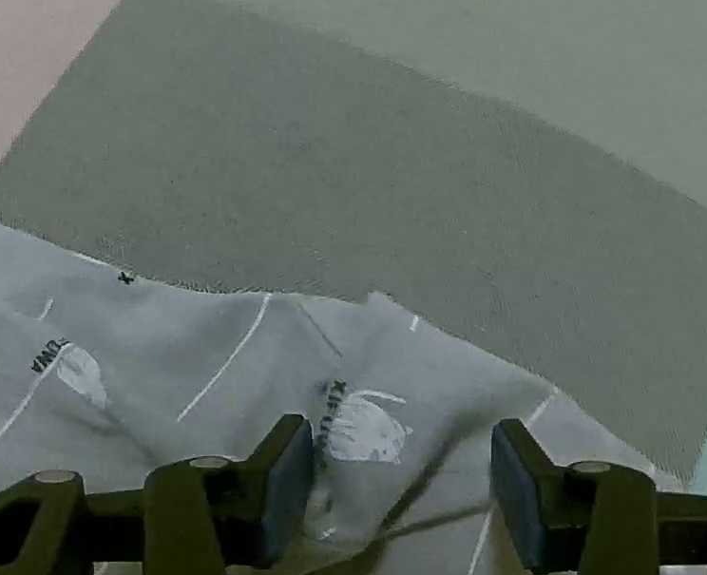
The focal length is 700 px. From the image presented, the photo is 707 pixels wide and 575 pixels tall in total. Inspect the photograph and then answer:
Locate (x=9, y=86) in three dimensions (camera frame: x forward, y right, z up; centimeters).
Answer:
(22.6, -12.4, 7.1)

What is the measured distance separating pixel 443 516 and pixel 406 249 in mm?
78

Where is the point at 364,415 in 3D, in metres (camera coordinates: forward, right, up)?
(0.182, 0.003, -0.033)

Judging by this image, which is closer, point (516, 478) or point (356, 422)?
point (516, 478)

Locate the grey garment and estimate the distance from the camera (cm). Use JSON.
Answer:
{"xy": [67, 378], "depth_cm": 18.7}

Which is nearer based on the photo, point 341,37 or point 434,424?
point 434,424

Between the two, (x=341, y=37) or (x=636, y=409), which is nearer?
(x=636, y=409)

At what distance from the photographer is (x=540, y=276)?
206 millimetres

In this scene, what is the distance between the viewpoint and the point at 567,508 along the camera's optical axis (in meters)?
0.097

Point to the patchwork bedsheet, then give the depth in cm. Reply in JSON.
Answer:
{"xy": [449, 18], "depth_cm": 24.0}

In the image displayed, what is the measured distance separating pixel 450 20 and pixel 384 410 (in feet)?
0.466

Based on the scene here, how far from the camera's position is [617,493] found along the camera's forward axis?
0.091 m

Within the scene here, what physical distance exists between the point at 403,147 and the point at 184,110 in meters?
0.073

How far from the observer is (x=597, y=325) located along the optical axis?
0.201 meters

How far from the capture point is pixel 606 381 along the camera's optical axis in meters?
0.194

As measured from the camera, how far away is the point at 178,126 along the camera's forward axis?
0.725 ft

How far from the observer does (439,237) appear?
210 mm

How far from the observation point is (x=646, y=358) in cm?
19.8

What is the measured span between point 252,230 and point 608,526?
14.9 cm
